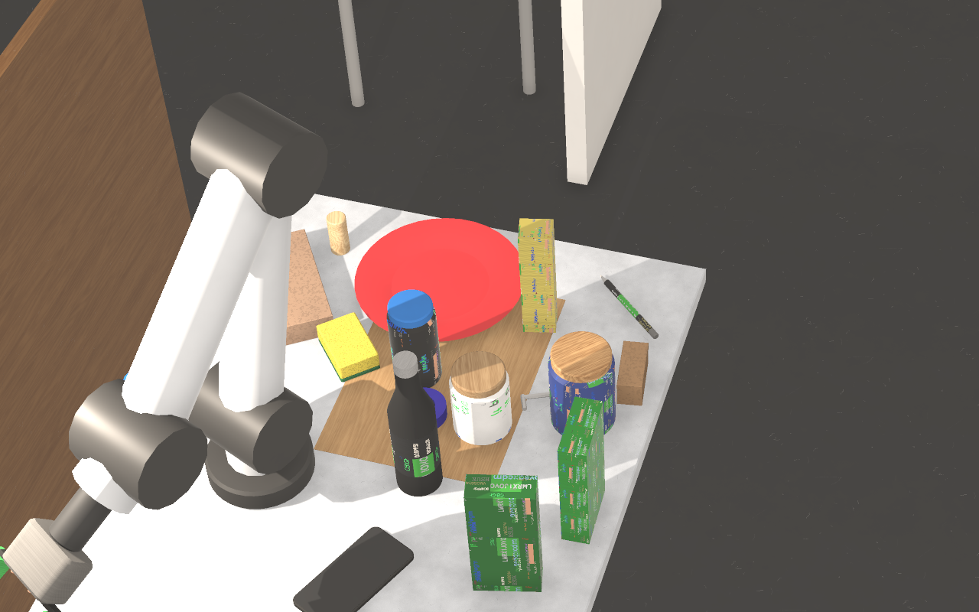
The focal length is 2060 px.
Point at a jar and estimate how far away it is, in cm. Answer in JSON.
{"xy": [581, 376], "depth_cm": 259.8}
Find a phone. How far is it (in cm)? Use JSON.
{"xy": [356, 574], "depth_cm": 255.5}
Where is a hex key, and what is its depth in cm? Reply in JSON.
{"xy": [531, 396], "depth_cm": 274.2}
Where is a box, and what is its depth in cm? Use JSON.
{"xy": [581, 470], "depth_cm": 247.1}
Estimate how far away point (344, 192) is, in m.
4.357
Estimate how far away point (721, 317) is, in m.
4.055
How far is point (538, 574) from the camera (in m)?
2.506
